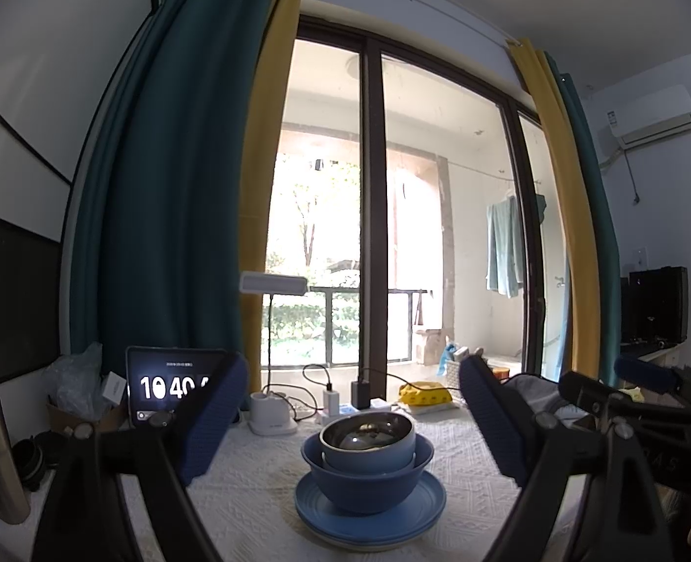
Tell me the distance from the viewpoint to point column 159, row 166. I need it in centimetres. approximately 57.6 centimetres
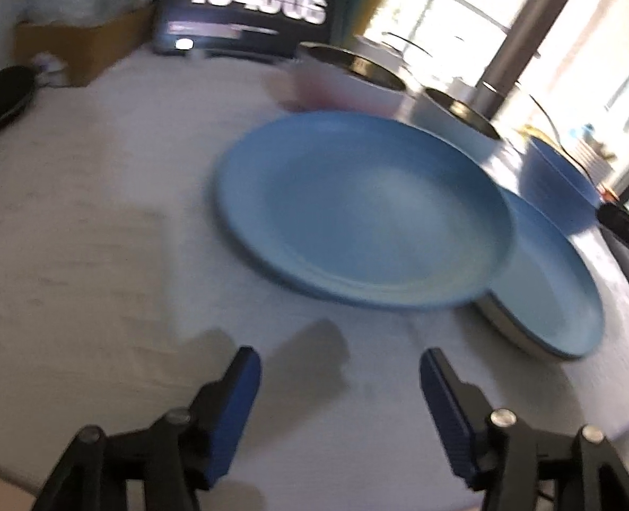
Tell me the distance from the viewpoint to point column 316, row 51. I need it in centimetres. approximately 29.7 centimetres
